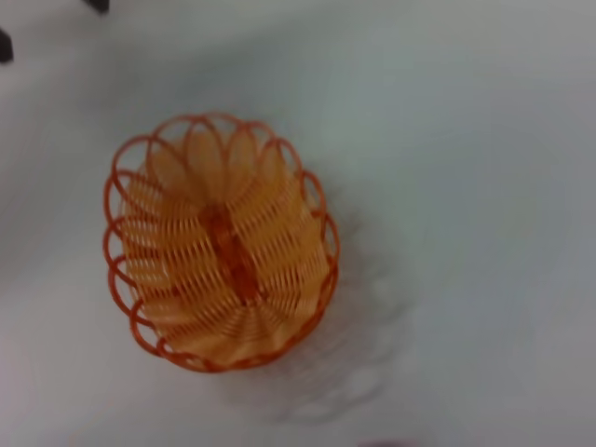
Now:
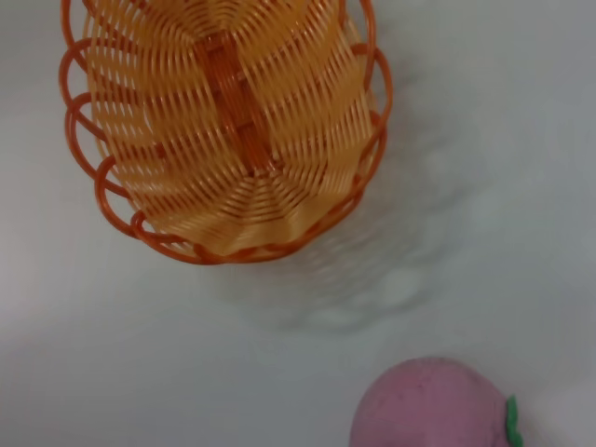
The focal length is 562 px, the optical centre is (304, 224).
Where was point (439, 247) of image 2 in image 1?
[388, 350]
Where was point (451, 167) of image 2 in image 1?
[393, 289]
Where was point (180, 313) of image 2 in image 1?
[193, 417]
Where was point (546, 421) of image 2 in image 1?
out of view
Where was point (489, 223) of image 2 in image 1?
[423, 330]
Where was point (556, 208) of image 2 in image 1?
[471, 315]
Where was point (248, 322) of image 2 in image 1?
[247, 420]
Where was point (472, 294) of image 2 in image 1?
[415, 385]
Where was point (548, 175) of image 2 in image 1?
[463, 291]
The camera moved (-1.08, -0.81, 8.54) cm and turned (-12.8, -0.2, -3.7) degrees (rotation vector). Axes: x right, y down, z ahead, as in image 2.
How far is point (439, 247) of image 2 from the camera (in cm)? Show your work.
Match in image 1: (388, 350)
Lens distortion: small
Without the rotation = (388, 350) rotated by (12.8, 0.2, 3.7) degrees = (384, 228)
Parallax in x = 384 - 439 = -55 px
Pixels from centre = 384 - 304 = 80 px
Depth = (focal length · move right - pixels from centre · move ahead) / parallax = (562 · (-1.08) - 80 · 8.54) / (-55) = (-606.96 - 683.2) / (-55) = -1290.16 / (-55) = 23.5 cm
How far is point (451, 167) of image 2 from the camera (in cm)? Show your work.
Match in image 1: (393, 289)
Lens distortion: small
Without the rotation = (393, 289) rotated by (12.8, 0.2, 3.7) degrees = (395, 169)
Parallax in x = 395 - 451 = -56 px
Pixels from centre = 395 - 304 = 91 px
Depth = (focal length · move right - pixels from centre · move ahead) / parallax = (562 · (-1.08) - 91 · 8.54) / (-56) = (-606.96 - 777.14) / (-56) = -1384.1 / (-56) = 24.7 cm
